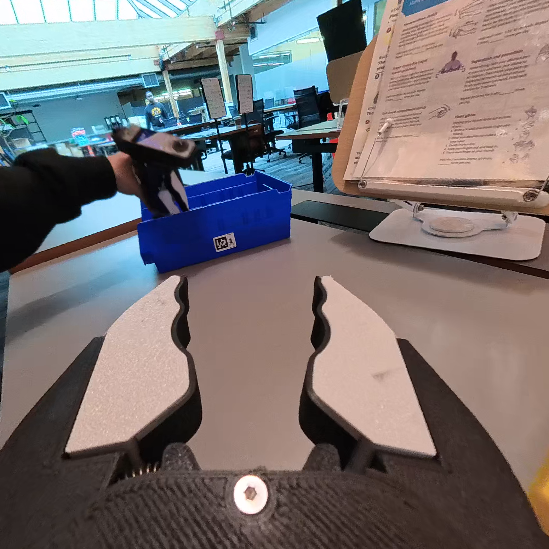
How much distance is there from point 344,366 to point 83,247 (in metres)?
0.820

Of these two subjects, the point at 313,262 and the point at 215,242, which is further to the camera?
the point at 215,242

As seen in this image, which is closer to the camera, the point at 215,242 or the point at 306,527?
the point at 306,527

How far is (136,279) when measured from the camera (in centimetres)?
51.5

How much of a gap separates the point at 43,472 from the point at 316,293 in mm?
101

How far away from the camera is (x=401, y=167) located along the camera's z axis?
427 millimetres

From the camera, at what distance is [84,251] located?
0.684 m

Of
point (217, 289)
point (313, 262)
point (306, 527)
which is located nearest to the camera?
point (306, 527)

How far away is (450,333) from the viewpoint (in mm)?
313

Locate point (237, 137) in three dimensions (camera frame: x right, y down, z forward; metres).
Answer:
(-0.469, -1.639, 3.568)

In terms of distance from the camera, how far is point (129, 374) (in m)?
0.072

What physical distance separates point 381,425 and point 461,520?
19 mm

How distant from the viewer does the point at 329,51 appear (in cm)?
186.4

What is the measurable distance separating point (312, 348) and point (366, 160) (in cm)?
30.7

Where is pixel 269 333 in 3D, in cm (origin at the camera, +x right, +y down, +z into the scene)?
(-0.8, 7.3, 34.3)

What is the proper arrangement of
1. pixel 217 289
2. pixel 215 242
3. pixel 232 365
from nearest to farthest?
1. pixel 232 365
2. pixel 217 289
3. pixel 215 242

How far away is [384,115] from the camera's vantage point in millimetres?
454

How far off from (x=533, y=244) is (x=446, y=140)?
0.200 m

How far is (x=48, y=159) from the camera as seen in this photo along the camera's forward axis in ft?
1.273

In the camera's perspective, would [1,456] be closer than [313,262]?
Yes

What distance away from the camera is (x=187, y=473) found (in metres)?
0.048

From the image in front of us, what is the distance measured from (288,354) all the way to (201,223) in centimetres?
29.5

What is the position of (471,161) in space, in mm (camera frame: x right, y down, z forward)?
(234, -133, 377)
